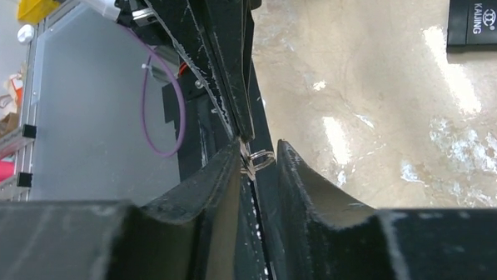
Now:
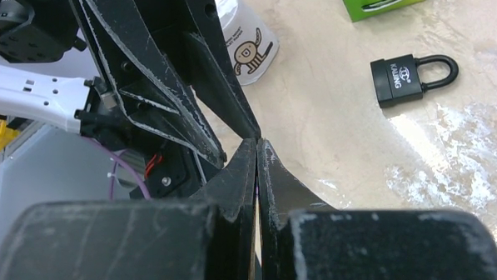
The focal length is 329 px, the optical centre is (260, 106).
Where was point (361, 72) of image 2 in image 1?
[435, 5]
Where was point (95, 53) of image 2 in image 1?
moved
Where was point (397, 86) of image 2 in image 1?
[476, 31]
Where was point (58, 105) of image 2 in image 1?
out of view
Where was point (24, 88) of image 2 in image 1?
out of view
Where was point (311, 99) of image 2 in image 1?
[368, 26]
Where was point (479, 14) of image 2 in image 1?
out of view
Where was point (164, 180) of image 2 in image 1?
[197, 82]
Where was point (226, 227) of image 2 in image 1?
on the gripper
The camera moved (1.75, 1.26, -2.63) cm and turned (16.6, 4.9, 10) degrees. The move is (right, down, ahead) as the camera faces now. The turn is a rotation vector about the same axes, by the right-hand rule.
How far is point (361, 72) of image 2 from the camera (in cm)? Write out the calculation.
Match in image 1: (435, 5)
Lens distortion: small
With the camera's turn undone = (435, 5) rotated by (-16.6, -4.9, -10) degrees = (382, 81)
Parallax in x = 382 - 361 = 21 px
Pixels from centre = 382 - 260 = 122 px
Depth = (focal length × move right - pixels from centre × move ahead) / parallax = (329 × 1.75 - 122 × (-2.63)) / 21 = (575.75 - (-320.86)) / 21 = 896.61 / 21 = 42.7 cm
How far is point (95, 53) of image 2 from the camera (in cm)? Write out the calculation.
Match in image 1: it moved, so can't triangulate
Estimated depth ≈ 19.3 cm
